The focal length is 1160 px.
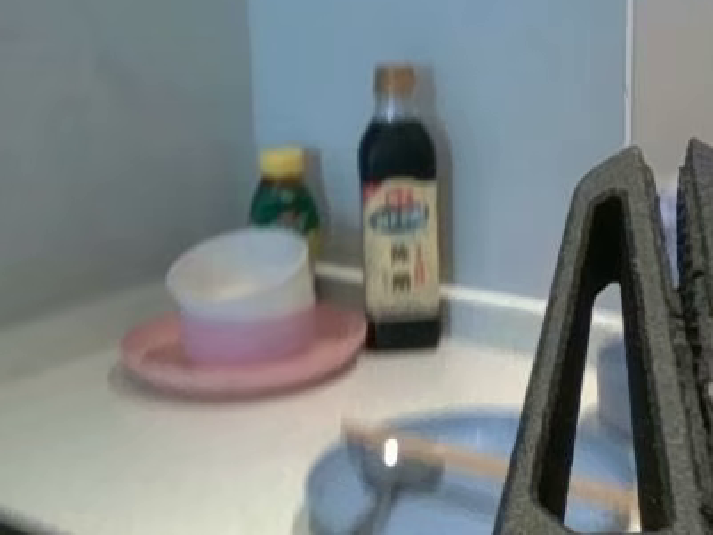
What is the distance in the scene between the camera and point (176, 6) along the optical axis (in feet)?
3.47

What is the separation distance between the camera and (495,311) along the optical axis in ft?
3.33

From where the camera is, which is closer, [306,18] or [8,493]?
[8,493]

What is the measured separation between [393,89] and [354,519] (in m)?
0.39

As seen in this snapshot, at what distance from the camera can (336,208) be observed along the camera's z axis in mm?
1118

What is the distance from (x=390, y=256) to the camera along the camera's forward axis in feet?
3.26

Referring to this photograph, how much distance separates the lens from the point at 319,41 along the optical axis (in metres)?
1.08

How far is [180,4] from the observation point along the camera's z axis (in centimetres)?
106.1

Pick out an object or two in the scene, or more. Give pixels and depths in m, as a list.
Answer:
- plate (420, 523): 0.696 m

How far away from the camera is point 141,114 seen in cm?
105.4

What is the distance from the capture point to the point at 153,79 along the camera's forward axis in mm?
1057

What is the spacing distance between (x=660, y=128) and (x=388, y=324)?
0.29m

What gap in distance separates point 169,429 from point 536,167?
35.5 centimetres

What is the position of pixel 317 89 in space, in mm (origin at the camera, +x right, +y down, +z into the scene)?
(-33, -166, 1095)

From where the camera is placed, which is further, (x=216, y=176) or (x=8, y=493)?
(x=216, y=176)

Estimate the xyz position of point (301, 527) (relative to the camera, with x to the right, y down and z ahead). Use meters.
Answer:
(-0.030, 0.154, 0.707)

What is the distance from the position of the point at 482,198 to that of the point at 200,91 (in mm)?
286
